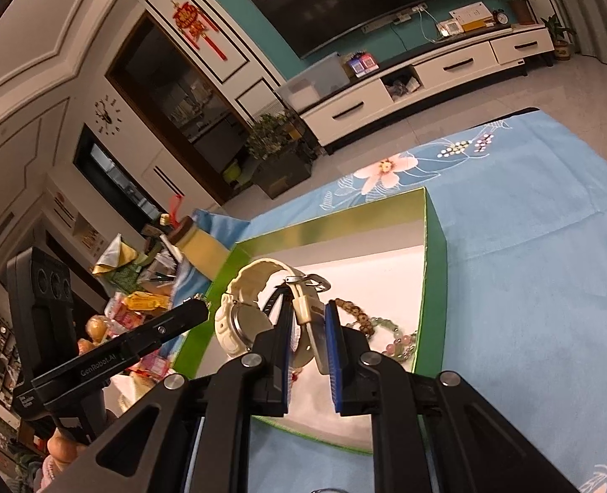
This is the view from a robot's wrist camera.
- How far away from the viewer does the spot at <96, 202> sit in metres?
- 2.916 m
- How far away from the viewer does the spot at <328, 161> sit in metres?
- 1.756 m
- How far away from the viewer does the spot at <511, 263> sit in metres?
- 0.173 m
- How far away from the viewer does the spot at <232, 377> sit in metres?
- 0.068 m
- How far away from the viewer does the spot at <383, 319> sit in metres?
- 0.221 m
